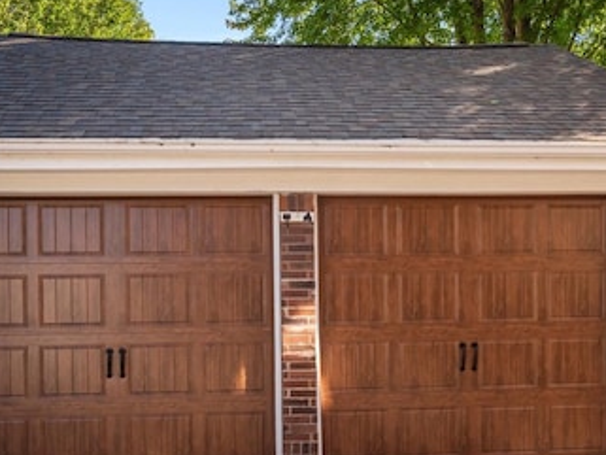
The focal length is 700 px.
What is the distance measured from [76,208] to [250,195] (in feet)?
4.51

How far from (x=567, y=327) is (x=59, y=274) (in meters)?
4.20

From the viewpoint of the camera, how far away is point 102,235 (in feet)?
18.2

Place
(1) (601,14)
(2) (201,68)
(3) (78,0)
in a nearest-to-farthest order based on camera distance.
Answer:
1. (2) (201,68)
2. (1) (601,14)
3. (3) (78,0)

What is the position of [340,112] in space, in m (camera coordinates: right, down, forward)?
(0.31, -0.94, 5.92)

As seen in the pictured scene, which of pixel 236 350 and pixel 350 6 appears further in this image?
pixel 350 6

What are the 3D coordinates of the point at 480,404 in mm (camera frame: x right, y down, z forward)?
(1492, 1496, 5767)

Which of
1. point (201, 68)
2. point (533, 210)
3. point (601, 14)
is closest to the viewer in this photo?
point (533, 210)

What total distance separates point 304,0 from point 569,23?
487 cm

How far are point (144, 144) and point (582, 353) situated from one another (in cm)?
395

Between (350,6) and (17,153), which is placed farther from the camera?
(350,6)

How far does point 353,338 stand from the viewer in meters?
5.69

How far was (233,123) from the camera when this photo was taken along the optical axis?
5538mm

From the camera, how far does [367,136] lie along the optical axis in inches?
213

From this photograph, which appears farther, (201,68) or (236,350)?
(201,68)

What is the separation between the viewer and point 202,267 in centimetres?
561

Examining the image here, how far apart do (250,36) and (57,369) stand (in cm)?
1127

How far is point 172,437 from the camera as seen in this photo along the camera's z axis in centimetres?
549

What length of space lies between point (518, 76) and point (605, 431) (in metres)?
3.52

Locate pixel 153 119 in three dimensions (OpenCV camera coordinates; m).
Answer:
(-1.16, -0.83, 5.53)

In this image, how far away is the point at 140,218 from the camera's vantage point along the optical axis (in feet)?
18.4

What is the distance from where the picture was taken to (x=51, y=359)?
5439mm

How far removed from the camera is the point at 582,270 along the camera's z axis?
5886mm
